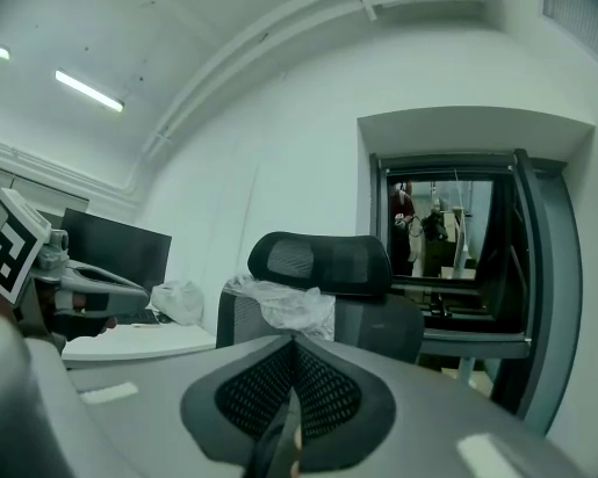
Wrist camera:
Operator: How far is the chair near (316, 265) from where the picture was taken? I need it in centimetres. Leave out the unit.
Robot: 45.6
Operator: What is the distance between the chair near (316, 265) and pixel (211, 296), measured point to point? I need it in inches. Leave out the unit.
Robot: 29.3
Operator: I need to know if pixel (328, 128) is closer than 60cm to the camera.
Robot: Nope.
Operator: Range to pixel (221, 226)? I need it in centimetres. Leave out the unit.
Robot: 102.2
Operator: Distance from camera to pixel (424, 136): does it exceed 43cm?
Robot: Yep.
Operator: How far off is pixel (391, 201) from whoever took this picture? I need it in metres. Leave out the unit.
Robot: 0.814
